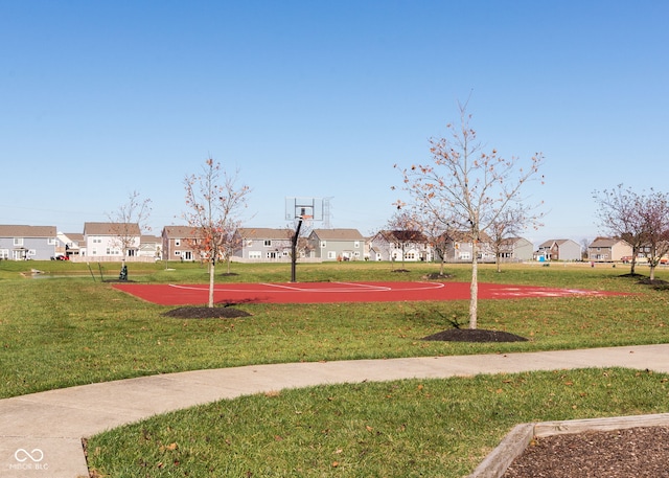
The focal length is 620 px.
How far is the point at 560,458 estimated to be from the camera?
606cm

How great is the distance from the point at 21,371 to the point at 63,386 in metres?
1.56

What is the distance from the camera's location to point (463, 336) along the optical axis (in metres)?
13.9

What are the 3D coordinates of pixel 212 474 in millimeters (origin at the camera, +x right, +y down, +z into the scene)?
(-1058, 2044, 5414)

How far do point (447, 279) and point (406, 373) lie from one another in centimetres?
3776

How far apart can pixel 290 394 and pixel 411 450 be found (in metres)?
2.45

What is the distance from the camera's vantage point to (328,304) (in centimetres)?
2409

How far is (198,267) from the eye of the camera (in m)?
75.4

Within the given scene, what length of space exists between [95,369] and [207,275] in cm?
4043

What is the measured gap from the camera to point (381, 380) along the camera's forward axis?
30.2ft

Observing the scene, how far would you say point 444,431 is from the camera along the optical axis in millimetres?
6660

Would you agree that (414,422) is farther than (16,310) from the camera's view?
No

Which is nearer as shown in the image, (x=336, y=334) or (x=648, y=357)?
(x=648, y=357)

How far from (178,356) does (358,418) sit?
535cm

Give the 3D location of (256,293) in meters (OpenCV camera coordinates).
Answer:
(-3.92, 2.74, 31.39)

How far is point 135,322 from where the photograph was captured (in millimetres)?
17359

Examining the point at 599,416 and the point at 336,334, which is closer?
the point at 599,416

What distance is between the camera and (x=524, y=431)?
6.54 metres

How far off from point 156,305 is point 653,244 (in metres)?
32.2

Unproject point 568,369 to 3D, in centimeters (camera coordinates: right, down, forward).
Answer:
(380, 213, 1013)

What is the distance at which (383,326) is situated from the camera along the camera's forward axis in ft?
56.5

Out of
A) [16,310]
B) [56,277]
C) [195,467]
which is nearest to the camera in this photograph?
[195,467]

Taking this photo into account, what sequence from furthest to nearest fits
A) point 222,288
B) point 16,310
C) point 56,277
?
point 56,277 > point 222,288 > point 16,310
